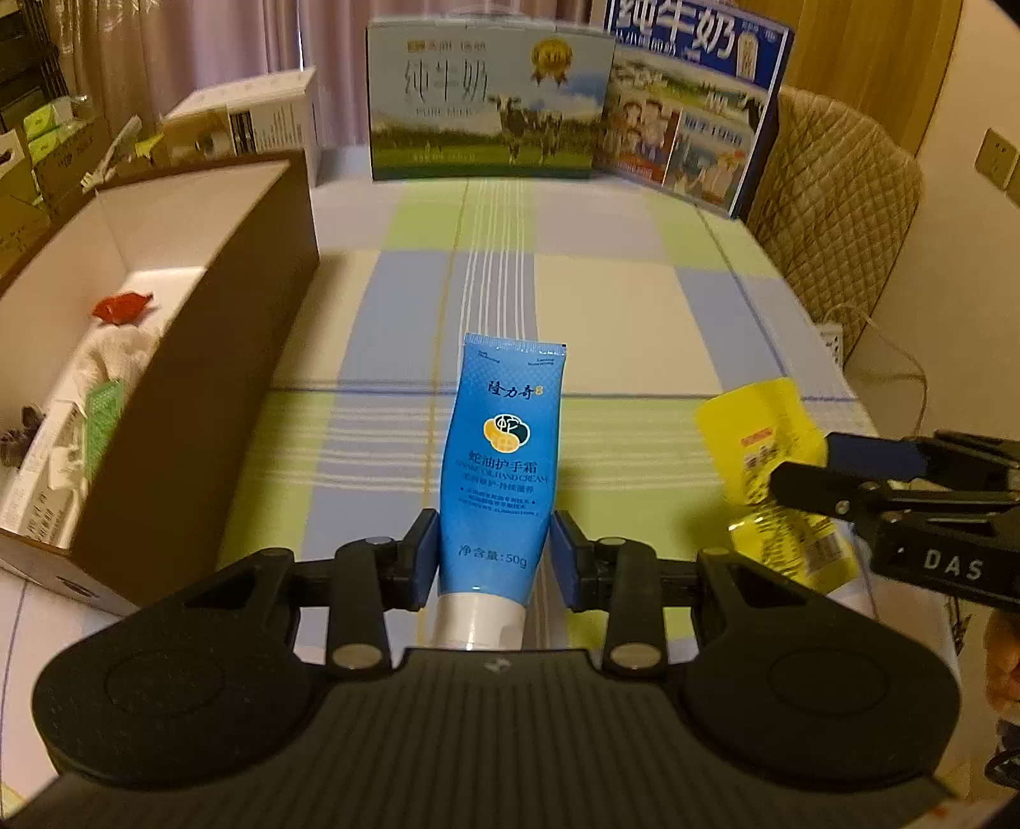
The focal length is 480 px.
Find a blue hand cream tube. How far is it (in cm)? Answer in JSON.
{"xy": [497, 488], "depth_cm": 15.2}
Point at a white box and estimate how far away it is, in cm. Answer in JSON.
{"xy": [271, 110], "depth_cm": 40.9}
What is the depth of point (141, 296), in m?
0.343
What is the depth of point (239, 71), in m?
1.060
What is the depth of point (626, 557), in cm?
9.0
